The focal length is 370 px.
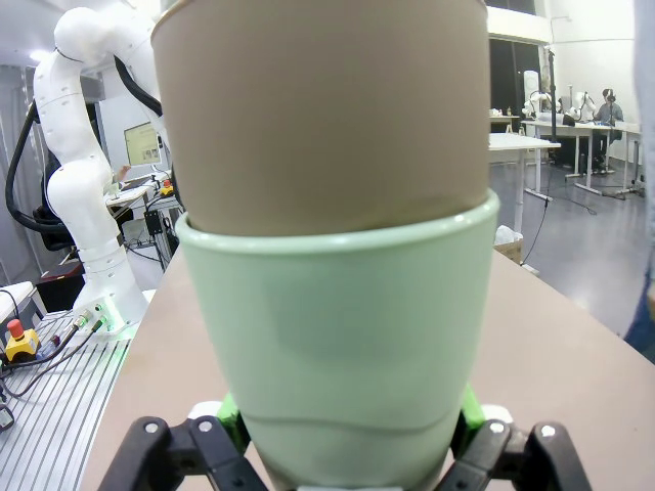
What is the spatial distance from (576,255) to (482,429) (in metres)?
2.87

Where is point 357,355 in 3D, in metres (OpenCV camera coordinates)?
(0.006, 0.018, 0.066)

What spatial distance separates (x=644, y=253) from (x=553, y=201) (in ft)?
4.78

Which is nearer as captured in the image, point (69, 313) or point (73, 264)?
point (69, 313)

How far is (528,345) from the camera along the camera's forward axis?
36.1 centimetres

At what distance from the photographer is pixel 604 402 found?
0.26 m

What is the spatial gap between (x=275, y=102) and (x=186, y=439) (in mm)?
87

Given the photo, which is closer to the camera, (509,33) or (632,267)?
(632,267)

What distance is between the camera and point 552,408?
10.75 inches

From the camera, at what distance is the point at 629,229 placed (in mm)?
2541

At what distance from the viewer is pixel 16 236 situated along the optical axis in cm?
312.9

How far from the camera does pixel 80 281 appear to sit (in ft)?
6.56

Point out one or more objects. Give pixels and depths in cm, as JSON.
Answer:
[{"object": "bottom mint cup", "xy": [343, 327], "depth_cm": 6.3}]

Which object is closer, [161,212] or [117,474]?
[117,474]

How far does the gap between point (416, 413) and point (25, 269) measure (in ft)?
15.02

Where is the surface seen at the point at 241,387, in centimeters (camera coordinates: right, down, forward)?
(-2.1, 3.1, 8.2)

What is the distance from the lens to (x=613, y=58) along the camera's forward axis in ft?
11.77

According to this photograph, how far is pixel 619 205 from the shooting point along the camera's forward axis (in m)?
3.15
